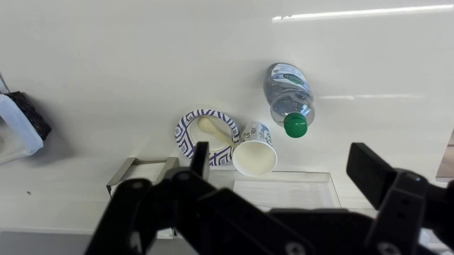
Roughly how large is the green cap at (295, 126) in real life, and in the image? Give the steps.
Physical size ≈ 3.6 cm
Edge pixels: (293, 112), (297, 137)
Size in the image = √((297 - 293)² + (137 - 112)²) = 25 px
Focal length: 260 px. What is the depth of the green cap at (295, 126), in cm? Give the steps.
Distance = focal length × physical size / size in the image = 260 × 3.6 / 25 = 37.4 cm
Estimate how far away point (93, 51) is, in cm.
55.4
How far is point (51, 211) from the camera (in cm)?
82.4
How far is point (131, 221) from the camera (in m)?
0.087
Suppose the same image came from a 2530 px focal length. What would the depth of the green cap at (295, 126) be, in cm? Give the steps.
Distance = focal length × physical size / size in the image = 2530 × 3.6 / 25 = 364.3 cm
